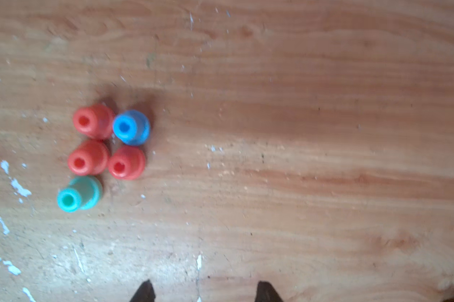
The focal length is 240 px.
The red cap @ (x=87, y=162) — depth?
Around 17.0 cm.
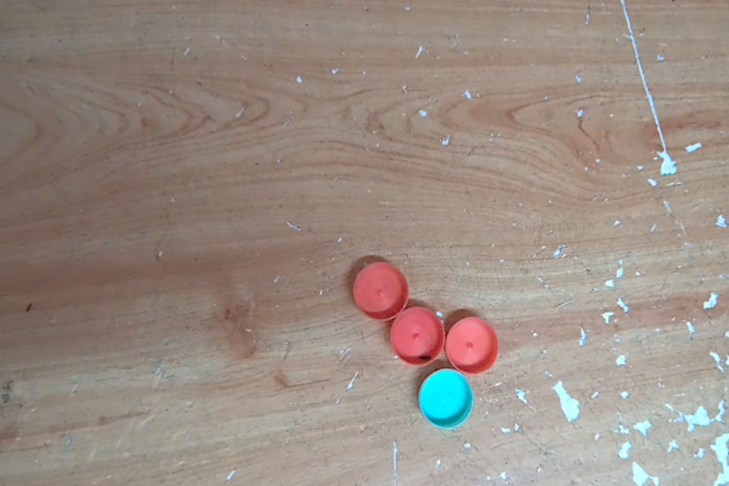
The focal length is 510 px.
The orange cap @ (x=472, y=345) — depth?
Around 25.2 cm.
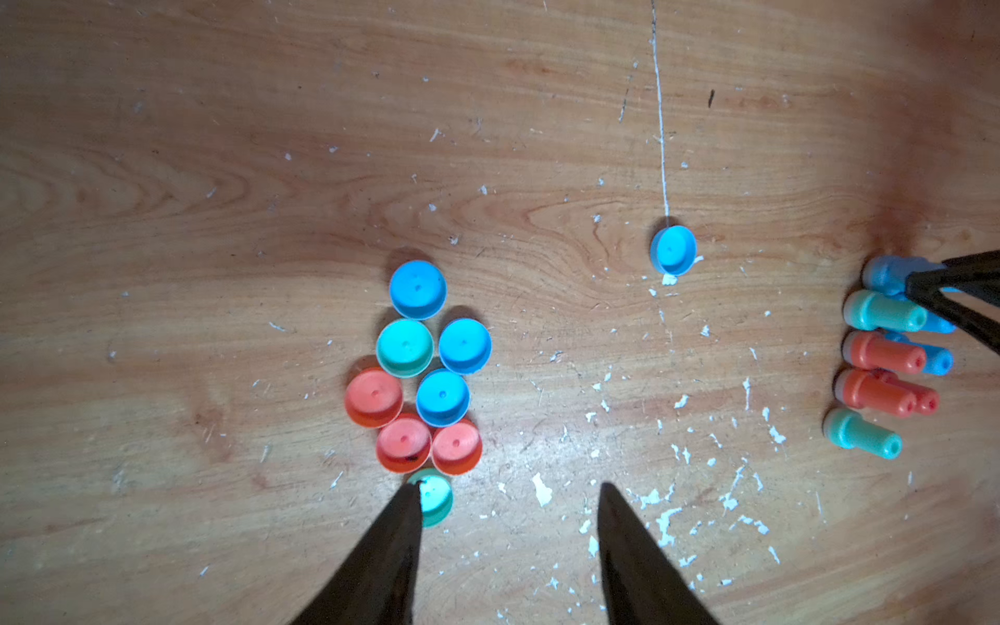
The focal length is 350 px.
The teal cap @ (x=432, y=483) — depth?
Around 18.2 cm.
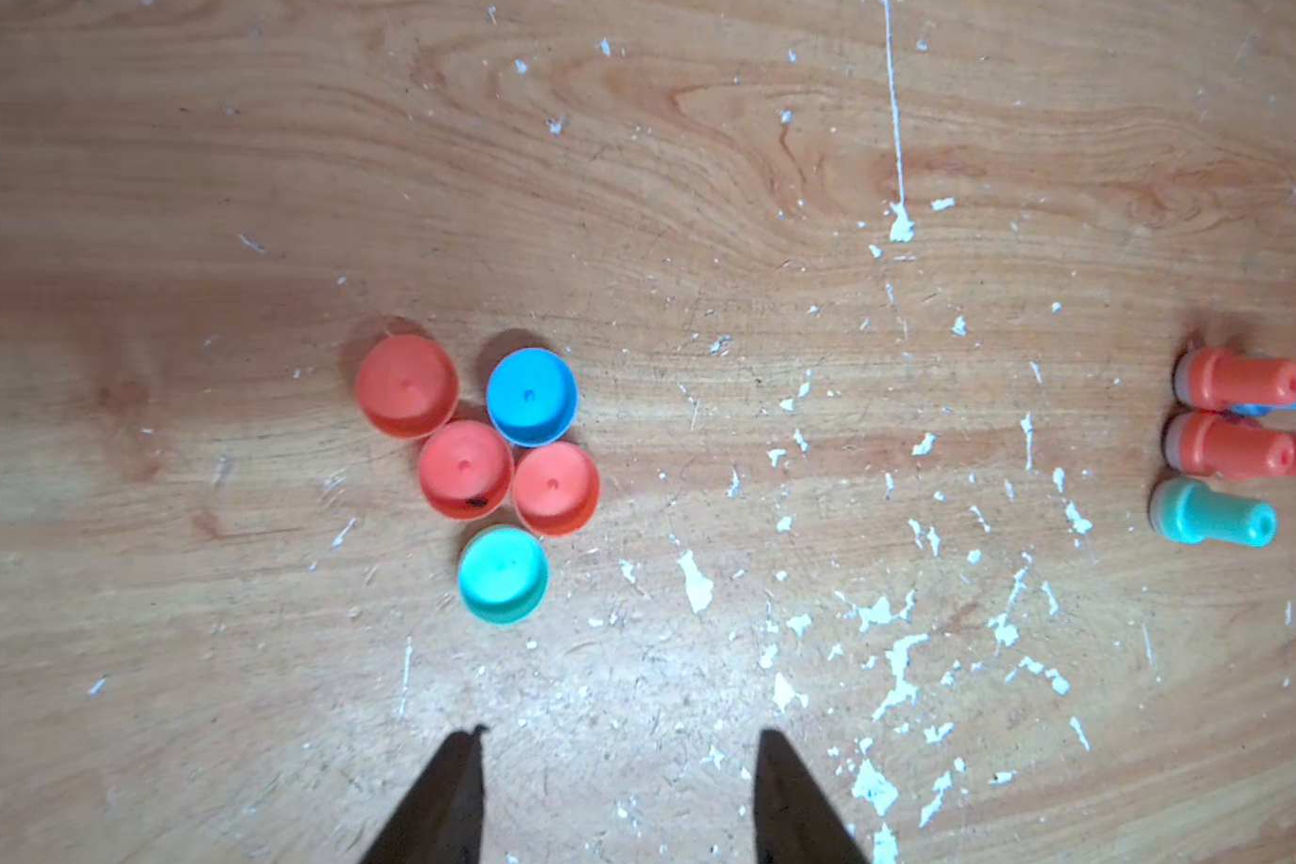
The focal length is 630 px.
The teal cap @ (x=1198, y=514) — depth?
Around 26.3 cm.
